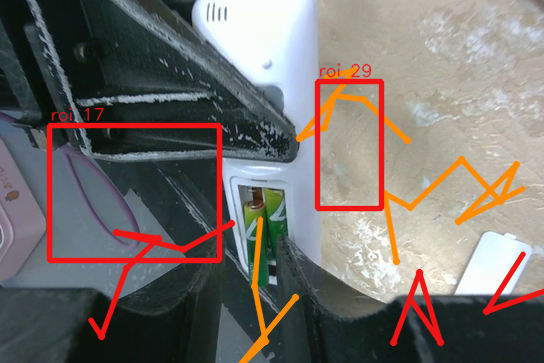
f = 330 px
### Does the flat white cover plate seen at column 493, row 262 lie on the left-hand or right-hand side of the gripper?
right

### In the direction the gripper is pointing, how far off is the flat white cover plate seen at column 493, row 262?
1.0in

